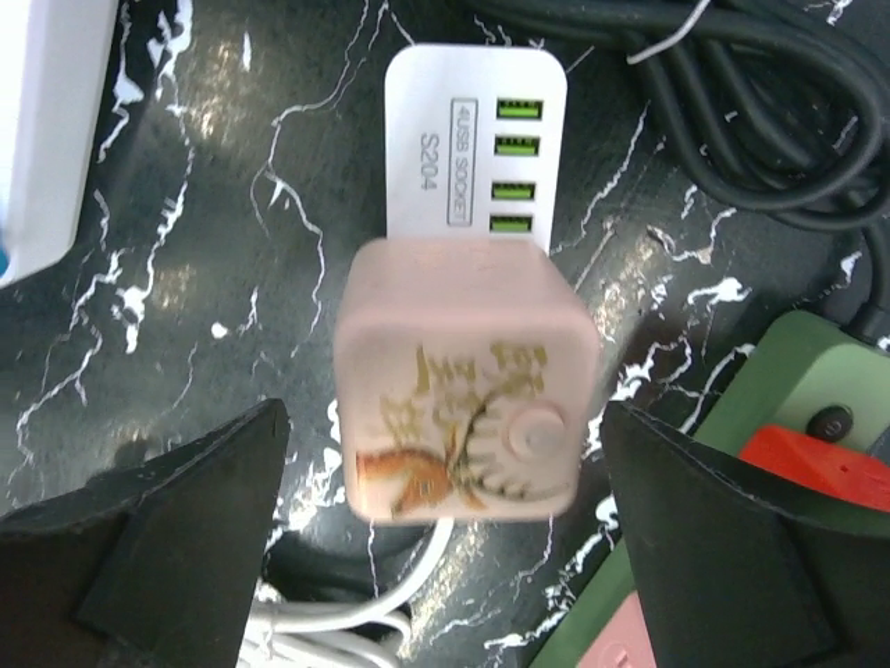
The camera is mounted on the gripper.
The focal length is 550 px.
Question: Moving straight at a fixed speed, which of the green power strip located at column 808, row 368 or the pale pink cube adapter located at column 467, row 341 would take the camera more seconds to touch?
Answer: the green power strip

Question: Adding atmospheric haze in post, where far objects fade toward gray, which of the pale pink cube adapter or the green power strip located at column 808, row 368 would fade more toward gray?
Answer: the green power strip

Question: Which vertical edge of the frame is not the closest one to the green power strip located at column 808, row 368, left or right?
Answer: left

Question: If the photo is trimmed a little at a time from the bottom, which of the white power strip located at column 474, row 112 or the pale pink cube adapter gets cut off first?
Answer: the pale pink cube adapter

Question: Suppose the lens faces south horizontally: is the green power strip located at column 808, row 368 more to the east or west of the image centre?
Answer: west

